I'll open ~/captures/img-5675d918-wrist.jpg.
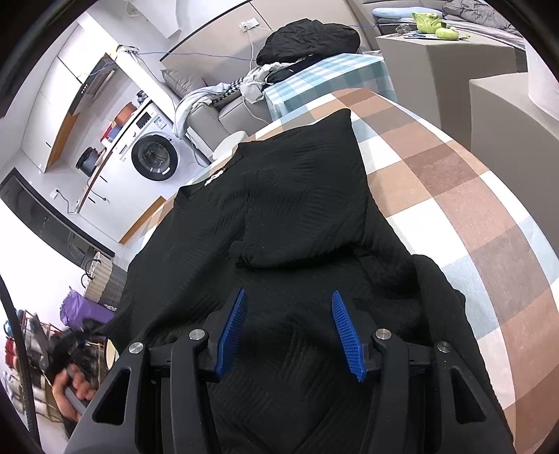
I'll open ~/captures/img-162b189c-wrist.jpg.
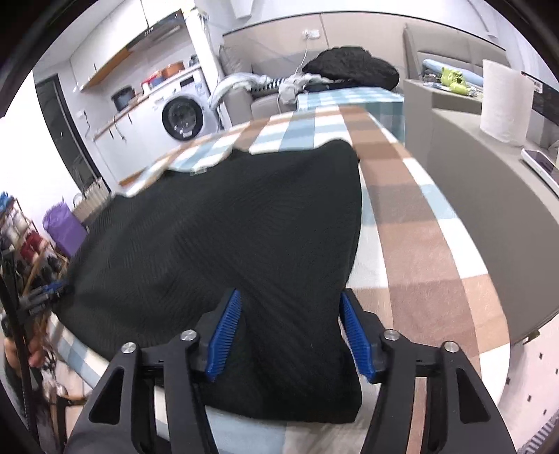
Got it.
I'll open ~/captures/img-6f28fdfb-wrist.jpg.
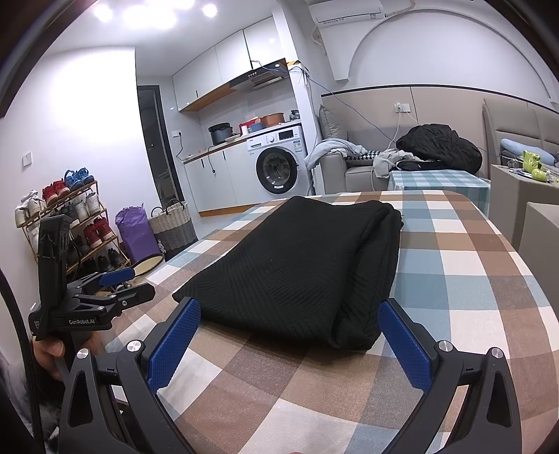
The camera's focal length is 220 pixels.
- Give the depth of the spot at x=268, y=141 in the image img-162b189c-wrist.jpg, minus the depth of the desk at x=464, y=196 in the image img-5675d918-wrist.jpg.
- 245 millimetres.
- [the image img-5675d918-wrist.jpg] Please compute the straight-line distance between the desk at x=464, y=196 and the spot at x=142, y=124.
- 2408 millimetres.
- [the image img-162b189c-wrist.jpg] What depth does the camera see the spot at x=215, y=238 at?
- 191 millimetres.
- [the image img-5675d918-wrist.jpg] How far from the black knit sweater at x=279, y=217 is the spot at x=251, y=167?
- 162 millimetres.
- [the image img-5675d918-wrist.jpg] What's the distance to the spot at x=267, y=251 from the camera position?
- 224 millimetres.
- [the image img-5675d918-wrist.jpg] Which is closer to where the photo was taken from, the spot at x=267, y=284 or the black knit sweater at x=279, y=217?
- The spot at x=267, y=284.
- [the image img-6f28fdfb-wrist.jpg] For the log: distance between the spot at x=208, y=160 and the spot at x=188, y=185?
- 613 millimetres.
